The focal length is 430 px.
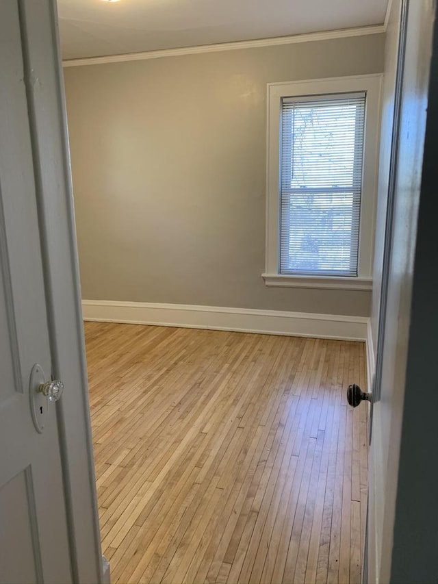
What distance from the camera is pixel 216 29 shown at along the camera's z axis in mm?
3604

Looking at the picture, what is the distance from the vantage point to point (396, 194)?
782 millimetres

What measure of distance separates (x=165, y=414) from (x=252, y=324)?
1.82 metres

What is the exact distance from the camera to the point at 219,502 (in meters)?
2.00

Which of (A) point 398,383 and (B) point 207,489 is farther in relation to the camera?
(B) point 207,489

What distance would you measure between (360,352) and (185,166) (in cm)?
247

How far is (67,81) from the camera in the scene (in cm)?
445

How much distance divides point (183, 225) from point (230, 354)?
1.47m

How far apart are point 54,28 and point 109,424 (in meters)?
2.24

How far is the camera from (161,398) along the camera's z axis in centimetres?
306

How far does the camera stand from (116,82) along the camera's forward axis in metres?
4.32

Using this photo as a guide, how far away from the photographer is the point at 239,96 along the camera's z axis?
158 inches

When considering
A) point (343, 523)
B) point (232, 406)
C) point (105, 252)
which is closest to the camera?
point (343, 523)

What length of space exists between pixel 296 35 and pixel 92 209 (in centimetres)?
267

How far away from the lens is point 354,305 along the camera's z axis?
4.10 meters

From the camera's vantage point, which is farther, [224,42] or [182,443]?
[224,42]

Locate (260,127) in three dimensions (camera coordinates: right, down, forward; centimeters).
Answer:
(39, -154, 401)

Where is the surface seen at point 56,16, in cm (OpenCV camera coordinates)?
(-42, -71, 110)

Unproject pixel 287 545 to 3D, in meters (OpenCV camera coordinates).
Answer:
(0.28, 1.03, 1.74)

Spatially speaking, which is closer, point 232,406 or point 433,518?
point 433,518

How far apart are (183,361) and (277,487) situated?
1.80m

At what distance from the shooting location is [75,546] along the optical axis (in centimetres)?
126

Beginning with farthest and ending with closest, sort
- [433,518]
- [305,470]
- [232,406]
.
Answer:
[232,406] → [305,470] → [433,518]
